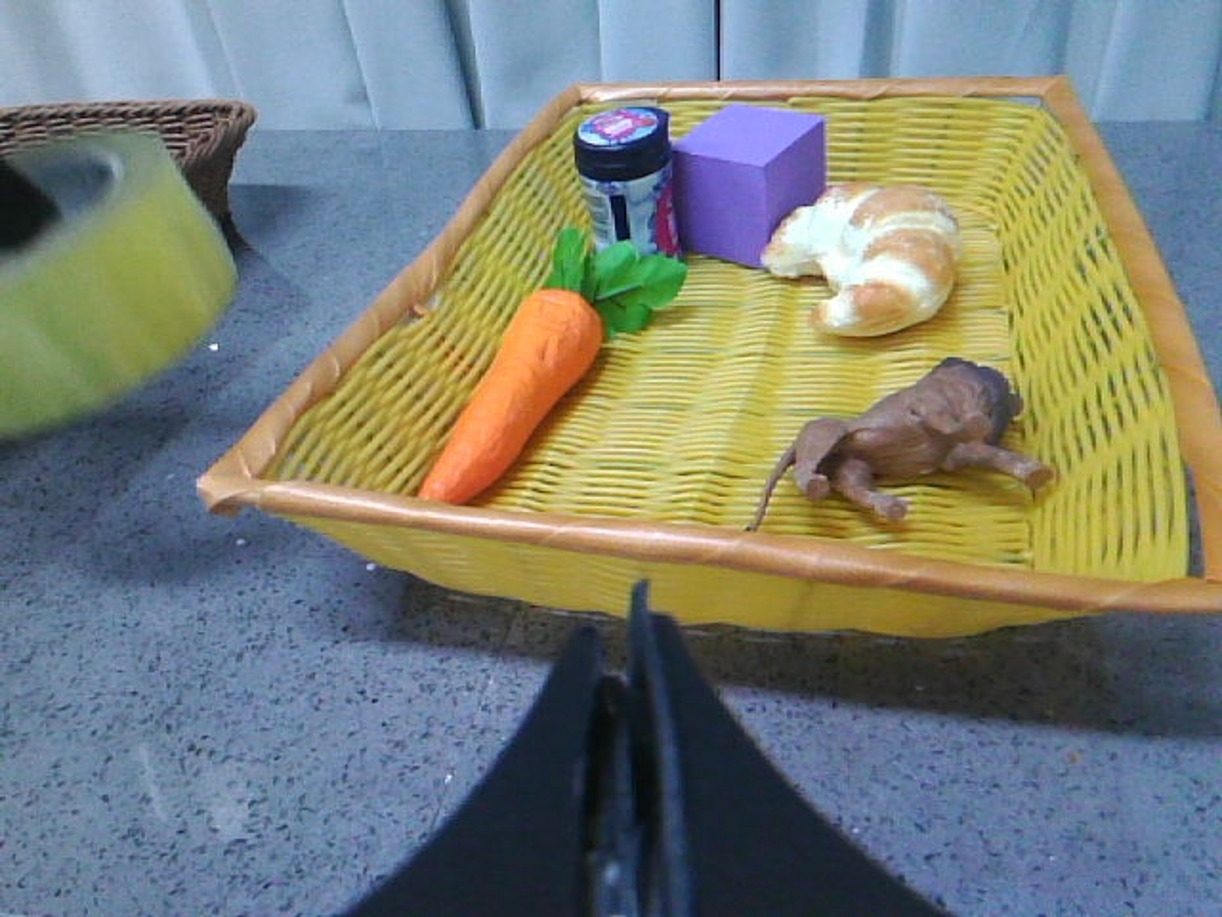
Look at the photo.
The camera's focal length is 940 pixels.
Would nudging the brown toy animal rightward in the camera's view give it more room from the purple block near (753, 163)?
yes
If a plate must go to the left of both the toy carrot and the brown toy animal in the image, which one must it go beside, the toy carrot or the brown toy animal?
the toy carrot
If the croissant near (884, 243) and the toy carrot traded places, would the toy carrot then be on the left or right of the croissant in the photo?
right
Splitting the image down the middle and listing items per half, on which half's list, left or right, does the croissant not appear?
left
